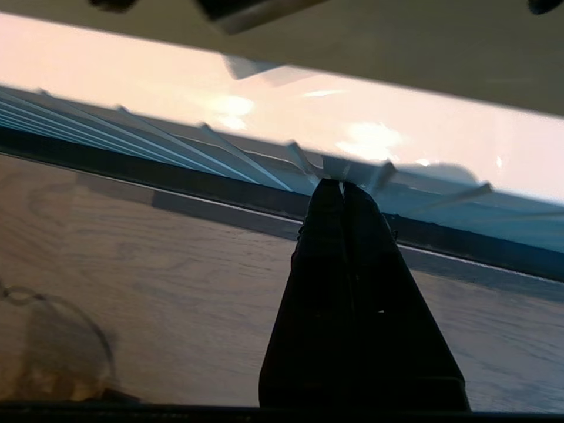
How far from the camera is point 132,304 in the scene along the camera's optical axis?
545 millimetres

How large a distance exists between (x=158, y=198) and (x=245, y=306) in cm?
19.4

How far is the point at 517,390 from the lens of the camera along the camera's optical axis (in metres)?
0.452

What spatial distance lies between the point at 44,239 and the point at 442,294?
1.851 ft

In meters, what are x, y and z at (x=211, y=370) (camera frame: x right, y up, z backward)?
(-0.096, -0.217, -0.522)

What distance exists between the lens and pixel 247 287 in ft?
1.699

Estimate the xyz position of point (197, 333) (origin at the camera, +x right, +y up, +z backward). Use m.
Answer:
(-0.116, -0.169, -0.527)

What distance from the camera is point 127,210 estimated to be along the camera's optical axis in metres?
0.551

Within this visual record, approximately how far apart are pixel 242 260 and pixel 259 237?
0.131 feet

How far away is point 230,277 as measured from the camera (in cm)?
52.3

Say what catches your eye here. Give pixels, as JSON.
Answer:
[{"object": "long dark handle bar", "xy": [162, 176]}]

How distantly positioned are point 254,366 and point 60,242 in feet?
1.087

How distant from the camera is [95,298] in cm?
55.4

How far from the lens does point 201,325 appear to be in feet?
1.728

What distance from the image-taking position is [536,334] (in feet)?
1.481
